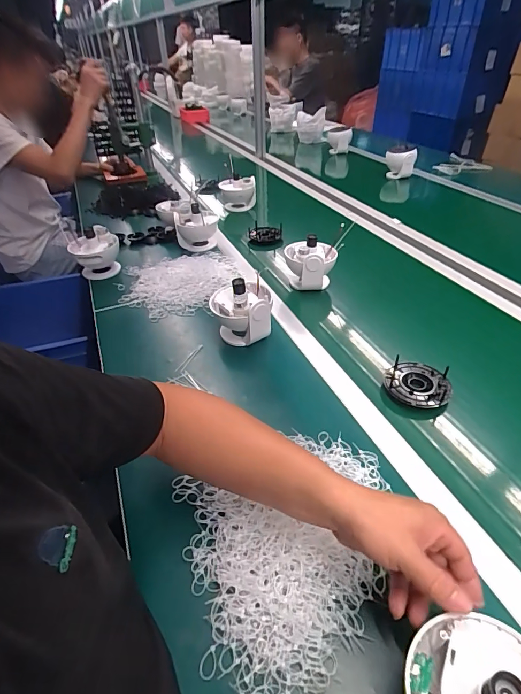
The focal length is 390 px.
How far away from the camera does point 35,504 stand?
25.7 centimetres

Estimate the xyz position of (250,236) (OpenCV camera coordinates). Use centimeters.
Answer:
(-3.0, -31.9, 112.5)

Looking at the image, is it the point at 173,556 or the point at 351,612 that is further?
the point at 173,556

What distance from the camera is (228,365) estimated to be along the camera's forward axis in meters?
0.72

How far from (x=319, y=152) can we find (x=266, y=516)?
6.891 feet

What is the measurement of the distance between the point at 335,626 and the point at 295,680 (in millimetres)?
58

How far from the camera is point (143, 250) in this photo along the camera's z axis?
3.574 feet

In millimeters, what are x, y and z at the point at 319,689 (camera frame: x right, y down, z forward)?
(52, 305, 348)

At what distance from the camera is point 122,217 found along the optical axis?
1271 mm

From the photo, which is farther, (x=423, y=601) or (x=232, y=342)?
(x=232, y=342)

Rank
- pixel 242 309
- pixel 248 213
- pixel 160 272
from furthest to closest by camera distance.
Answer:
pixel 248 213
pixel 160 272
pixel 242 309

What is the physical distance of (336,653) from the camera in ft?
1.20

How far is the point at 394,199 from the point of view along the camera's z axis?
162.0 cm

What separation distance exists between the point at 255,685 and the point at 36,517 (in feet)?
0.84

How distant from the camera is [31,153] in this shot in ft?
3.71

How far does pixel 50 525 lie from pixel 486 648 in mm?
350

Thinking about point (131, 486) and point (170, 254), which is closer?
point (131, 486)

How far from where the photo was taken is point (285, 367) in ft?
2.27

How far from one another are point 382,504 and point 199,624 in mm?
220

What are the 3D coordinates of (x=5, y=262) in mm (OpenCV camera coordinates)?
(-899, -298, 1378)

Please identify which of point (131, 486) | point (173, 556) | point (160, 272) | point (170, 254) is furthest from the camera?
point (170, 254)

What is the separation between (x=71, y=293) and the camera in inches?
50.75

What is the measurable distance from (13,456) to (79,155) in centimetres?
155.0
